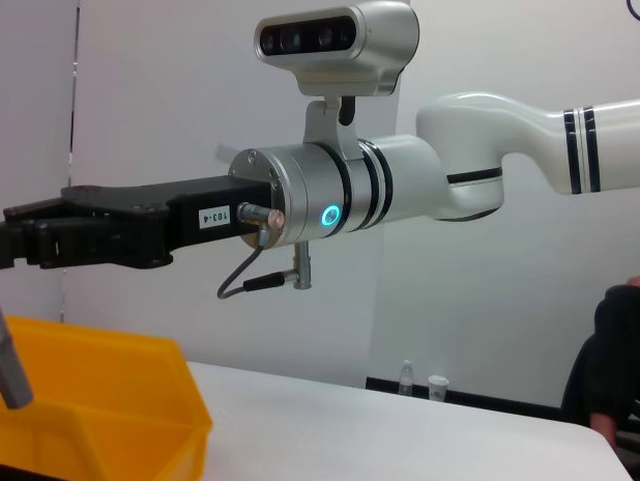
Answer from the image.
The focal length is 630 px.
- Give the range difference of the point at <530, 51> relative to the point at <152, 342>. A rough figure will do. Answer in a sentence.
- In this image, the point at <530, 51> is behind the point at <152, 342> by roughly 7 ft.
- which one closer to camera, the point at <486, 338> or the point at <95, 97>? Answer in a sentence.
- Looking at the point at <486, 338> and the point at <95, 97>, what sits nearer the lens is the point at <95, 97>.
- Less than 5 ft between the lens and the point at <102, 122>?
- yes
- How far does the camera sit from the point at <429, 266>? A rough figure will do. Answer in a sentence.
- In this image, the depth of the point at <429, 266> is roughly 9 ft.
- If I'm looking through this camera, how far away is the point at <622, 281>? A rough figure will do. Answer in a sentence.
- The distance between the lens and the point at <622, 281> is 9 ft.
